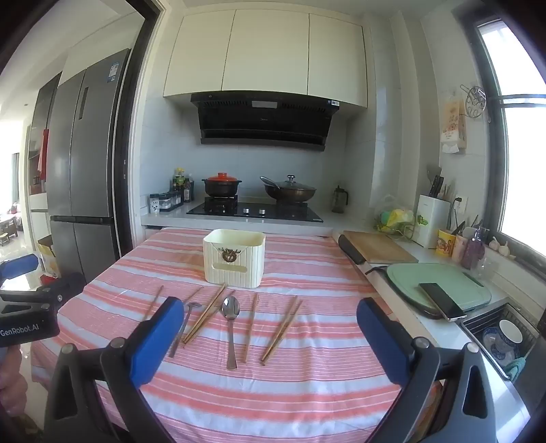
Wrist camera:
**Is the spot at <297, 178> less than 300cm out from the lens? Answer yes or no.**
yes

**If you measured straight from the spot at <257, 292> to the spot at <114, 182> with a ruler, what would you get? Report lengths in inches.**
It's about 37in.

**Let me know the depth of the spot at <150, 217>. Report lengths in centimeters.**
Roughly 101cm.

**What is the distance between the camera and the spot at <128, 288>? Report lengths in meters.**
It's 0.48m away.

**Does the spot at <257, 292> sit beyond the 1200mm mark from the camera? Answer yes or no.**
no

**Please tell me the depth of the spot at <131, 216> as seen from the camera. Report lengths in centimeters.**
About 93cm from the camera.

